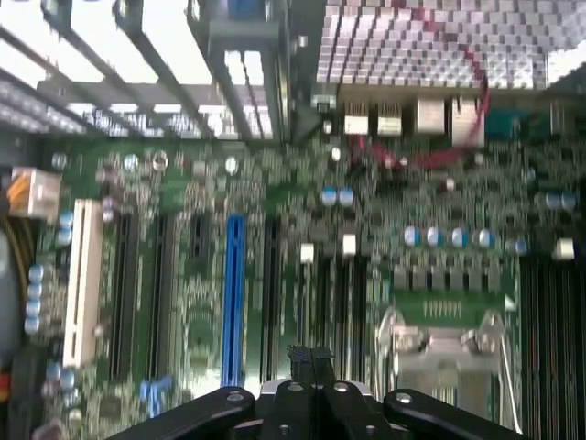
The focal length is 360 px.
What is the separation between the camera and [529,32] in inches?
5.07

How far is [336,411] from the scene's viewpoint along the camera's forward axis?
0.088 metres

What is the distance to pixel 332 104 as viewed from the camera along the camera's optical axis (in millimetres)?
184

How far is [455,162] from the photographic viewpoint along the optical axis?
207 millimetres

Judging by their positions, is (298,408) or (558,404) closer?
(298,408)

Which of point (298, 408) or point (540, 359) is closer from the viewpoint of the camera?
point (298, 408)

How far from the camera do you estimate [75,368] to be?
19.9 cm

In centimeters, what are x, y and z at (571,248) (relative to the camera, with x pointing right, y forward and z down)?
(14.5, 18.5, 1.3)

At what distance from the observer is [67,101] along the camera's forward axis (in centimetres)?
15.8

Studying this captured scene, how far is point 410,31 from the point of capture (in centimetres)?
13.0

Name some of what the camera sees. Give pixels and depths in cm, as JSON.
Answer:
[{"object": "processor socket", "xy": [439, 345], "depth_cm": 19.4}]

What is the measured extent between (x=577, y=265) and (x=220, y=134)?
0.681ft

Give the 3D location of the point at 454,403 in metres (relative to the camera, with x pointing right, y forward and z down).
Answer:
(0.089, 0.195, 0.098)

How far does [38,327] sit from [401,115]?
0.228m

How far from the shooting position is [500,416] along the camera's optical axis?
0.636 ft

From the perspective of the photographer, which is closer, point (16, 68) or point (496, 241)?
point (16, 68)

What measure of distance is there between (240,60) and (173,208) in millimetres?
111

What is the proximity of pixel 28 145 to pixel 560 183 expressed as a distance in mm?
306
